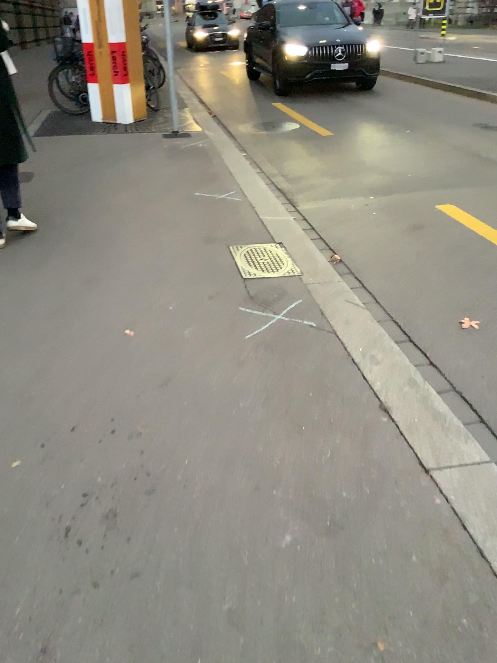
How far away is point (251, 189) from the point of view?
4.81 meters

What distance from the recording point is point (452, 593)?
1453mm

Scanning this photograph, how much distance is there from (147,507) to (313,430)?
663mm

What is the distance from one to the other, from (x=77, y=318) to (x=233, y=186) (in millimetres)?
2523

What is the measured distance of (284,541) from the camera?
1.59 meters

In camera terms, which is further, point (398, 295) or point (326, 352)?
point (398, 295)

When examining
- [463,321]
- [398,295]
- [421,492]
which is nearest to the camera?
[421,492]

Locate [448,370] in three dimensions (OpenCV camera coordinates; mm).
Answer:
(908, 209, 2486)

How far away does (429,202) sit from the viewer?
15.2ft

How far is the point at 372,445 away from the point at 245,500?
0.52 metres

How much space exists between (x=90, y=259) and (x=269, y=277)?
112 centimetres

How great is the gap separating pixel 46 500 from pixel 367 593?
995 millimetres

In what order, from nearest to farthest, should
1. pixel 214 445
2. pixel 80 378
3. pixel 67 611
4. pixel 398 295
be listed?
pixel 67 611 < pixel 214 445 < pixel 80 378 < pixel 398 295

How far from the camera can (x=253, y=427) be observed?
2031 millimetres

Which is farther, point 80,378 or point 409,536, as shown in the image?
point 80,378

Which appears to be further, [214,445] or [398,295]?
[398,295]

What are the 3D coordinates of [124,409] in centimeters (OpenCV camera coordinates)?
(-48, 33, 212)

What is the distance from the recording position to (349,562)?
1.53 meters

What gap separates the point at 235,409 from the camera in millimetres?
2127

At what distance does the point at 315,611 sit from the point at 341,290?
1986mm

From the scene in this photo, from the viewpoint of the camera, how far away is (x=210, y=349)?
2494mm

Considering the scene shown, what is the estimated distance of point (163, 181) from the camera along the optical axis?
16.1ft

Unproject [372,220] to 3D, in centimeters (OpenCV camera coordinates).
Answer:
(98, -81, 428)
